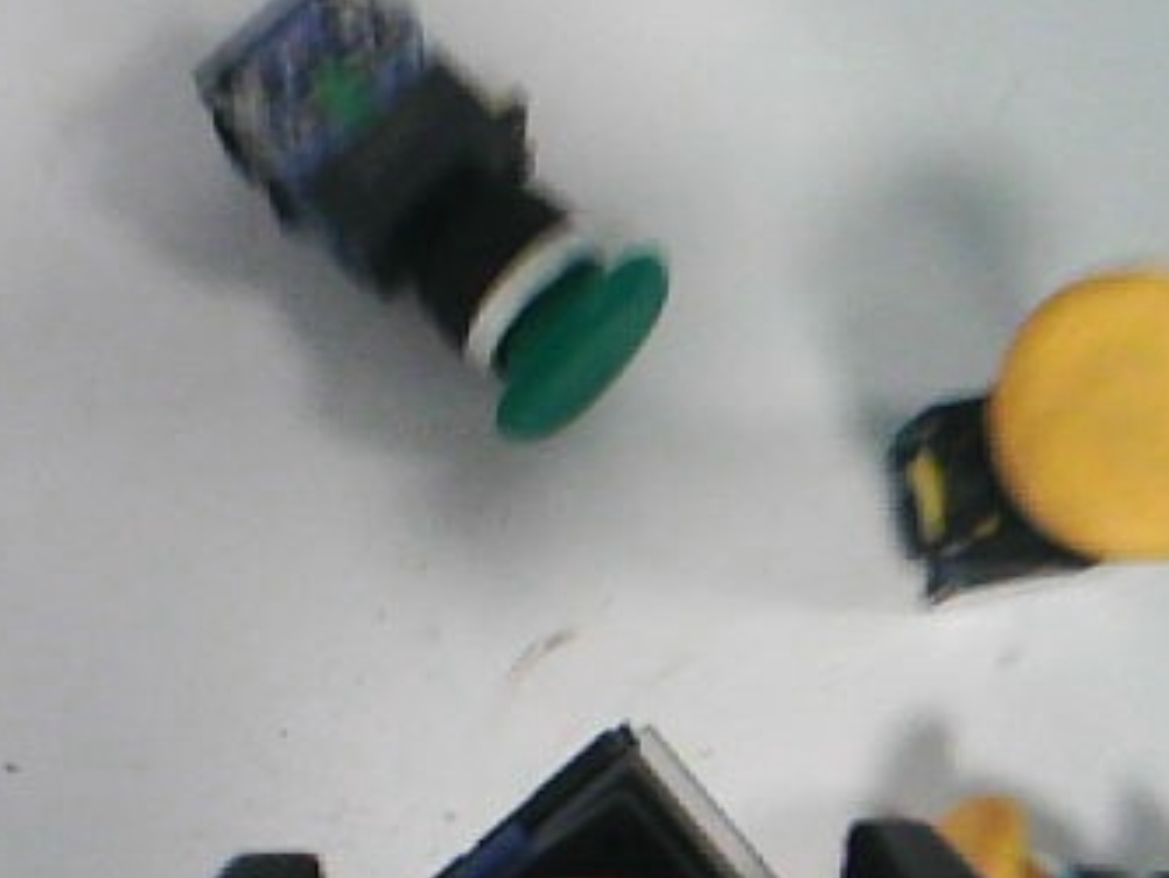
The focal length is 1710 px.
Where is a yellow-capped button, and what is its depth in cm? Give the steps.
Location: (1149, 393)
Endpoints: (1144, 271), (1144, 557)
Size in the image = 557 - 271 = 286 px
Physical size ≈ 3.8 cm
Distance from the camera = focal length · physical size / size in the image = 1710 · 3.8 / 286 = 22.7 cm
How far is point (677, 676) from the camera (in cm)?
28.7
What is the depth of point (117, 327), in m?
0.288
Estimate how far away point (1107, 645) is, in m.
0.291
